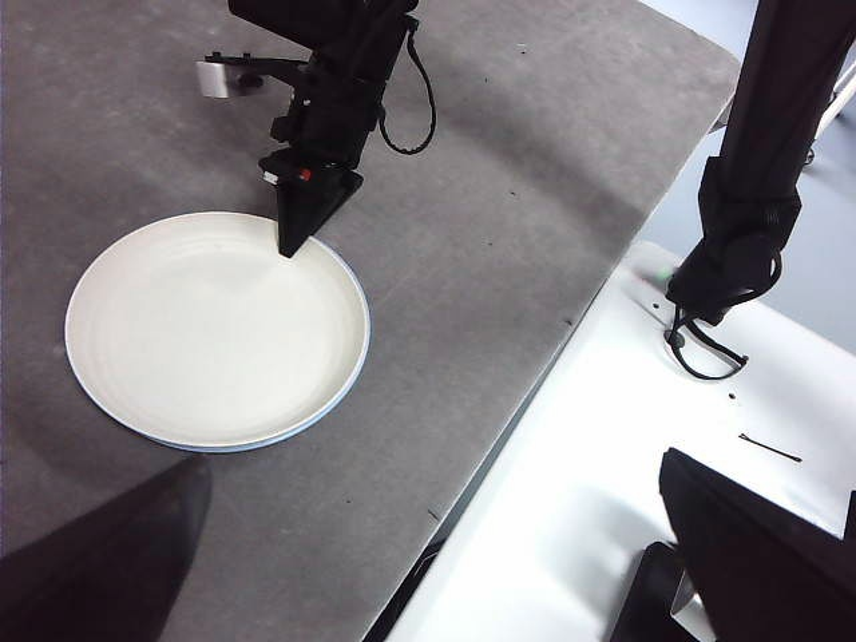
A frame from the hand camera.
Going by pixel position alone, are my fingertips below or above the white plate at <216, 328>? below
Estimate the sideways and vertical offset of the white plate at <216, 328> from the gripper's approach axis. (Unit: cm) left: 17.2 centimetres, down: 9.7 centimetres
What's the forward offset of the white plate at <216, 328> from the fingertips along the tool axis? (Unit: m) 0.331 metres
